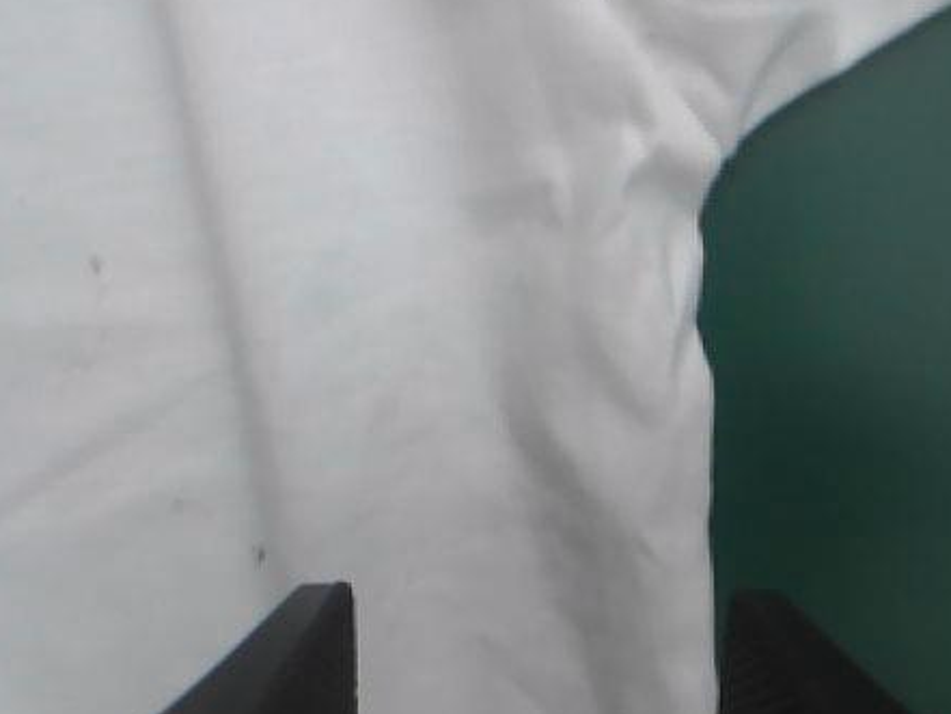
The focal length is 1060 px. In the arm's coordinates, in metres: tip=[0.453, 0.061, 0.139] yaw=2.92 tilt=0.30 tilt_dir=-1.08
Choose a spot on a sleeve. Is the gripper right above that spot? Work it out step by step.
Sleeve: pixel (751, 7)
Spot straight below the gripper: (594, 543)
Offset right in the picture ~ 0.020 m
Offset up in the picture ~ 0.082 m
Picture right, in the arm's axes = (cos(yaw), sin(yaw)) = (cos(2.92), sin(2.92)) = (-0.976, 0.220)
Picture up, in the arm's axes = (-sin(yaw), cos(yaw)) = (-0.220, -0.976)
Move = offset right * picture right + offset up * picture up = 0.020 * (-0.976, 0.220) + 0.082 * (-0.220, -0.976) = (-0.038, -0.076) m
Goal = tip + move = (0.453, 0.061) + (-0.038, -0.076) = (0.415, -0.015) m
Length of the move = sqrt((-0.038)**2 + (-0.076)**2) = 0.085 m
Lined up (within 0.02 m)? 0.085 >= 0.02, so no
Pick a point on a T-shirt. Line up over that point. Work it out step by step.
T-shirt: pixel (272, 244)
Spot straight below the gripper: (594, 543)
Offset right in the picture ~ -0.055 m
Offset up in the picture ~ 0.046 m
Picture right, in the arm's axes = (cos(yaw), sin(yaw)) = (cos(2.92), sin(2.92)) = (-0.976, 0.220)
Picture up, in the arm's axes = (-sin(yaw), cos(yaw)) = (-0.220, -0.976)
Move = offset right * picture right + offset up * picture up = -0.055 * (-0.976, 0.220) + 0.046 * (-0.220, -0.976) = (0.044, -0.057) m
Goal = tip + move = (0.453, 0.061) + (0.044, -0.057) = (0.497, 0.004) m
Length of the move = sqrt(0.044**2 + (-0.057)**2) = 0.072 m
Lined up before moving (within 0.02 m)? 0.072 >= 0.02, so no
